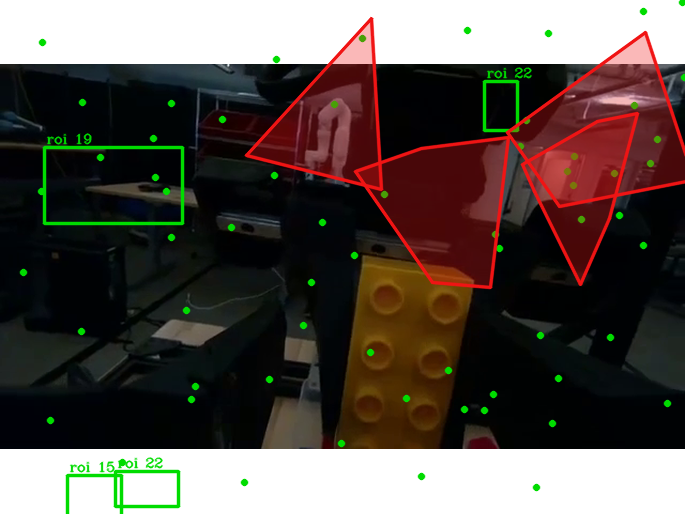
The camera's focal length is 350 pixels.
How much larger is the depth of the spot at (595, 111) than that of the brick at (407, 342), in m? Estimated 3.84 m.
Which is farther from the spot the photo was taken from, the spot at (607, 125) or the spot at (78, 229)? The spot at (607, 125), by depth.
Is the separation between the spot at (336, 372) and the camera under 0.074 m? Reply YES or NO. NO
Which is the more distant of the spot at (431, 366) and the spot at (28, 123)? The spot at (28, 123) sits farther back.
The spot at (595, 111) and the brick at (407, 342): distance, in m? roughly 5.09 m
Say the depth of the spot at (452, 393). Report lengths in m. Depth: 0.10 m.
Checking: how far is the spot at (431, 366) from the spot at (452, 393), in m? The distance is about 0.01 m.
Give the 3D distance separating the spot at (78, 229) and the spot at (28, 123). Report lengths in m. ~1.07 m
